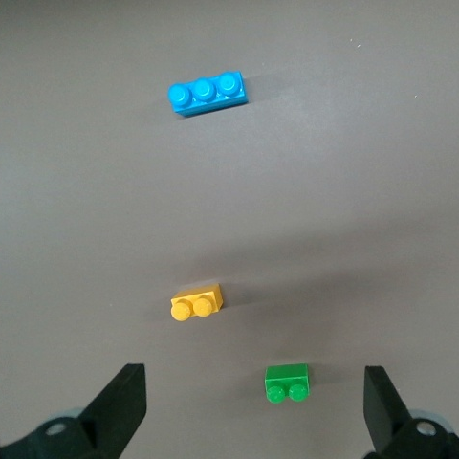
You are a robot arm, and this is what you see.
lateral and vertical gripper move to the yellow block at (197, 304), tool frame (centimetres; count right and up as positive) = (-10, -6)
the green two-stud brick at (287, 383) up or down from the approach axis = down
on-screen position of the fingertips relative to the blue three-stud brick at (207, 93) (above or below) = below
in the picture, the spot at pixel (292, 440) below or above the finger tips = below
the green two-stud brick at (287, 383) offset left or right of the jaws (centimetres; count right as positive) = 2
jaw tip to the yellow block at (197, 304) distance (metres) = 0.35
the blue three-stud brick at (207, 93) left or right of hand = left
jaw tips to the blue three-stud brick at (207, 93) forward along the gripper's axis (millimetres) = 314
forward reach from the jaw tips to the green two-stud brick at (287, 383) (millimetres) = 353
